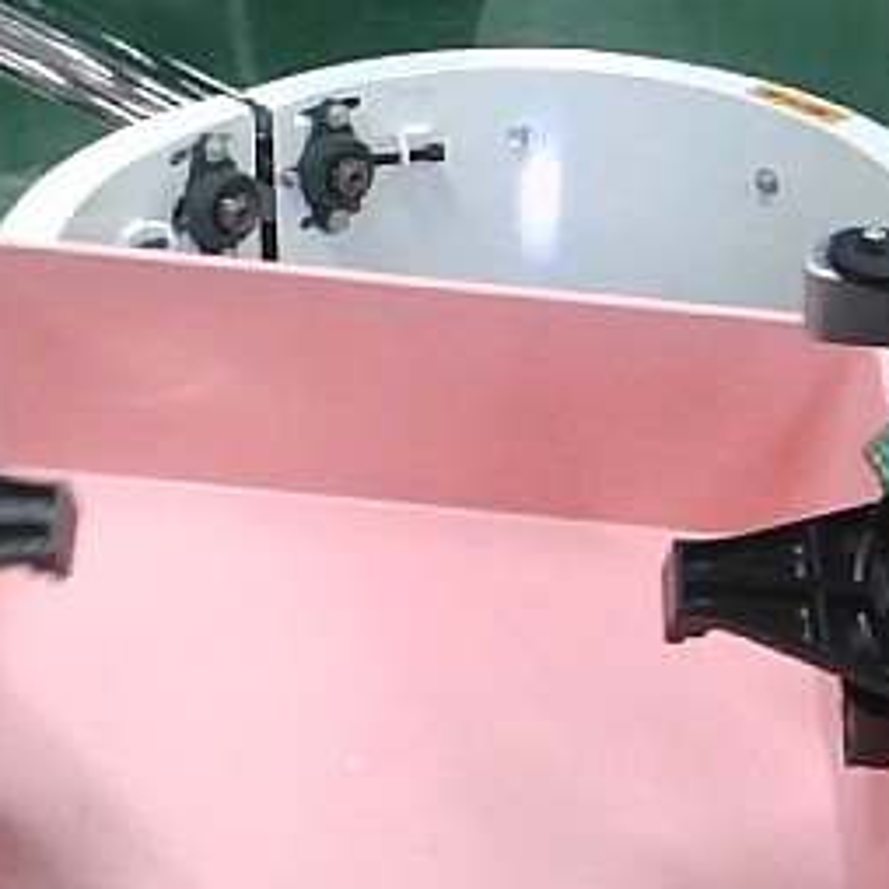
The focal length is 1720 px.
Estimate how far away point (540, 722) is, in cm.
56.6
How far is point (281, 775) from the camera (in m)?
0.543
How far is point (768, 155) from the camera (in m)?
1.278
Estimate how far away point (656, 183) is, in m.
1.347
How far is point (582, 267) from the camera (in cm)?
140.7
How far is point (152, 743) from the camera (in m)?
0.549
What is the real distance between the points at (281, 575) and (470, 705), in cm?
8.6
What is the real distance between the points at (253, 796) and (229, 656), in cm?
5.6
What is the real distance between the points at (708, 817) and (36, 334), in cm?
28.3
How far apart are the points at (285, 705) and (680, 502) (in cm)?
16.4
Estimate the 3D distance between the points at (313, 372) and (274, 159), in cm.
68.7
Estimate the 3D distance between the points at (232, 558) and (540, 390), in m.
0.125
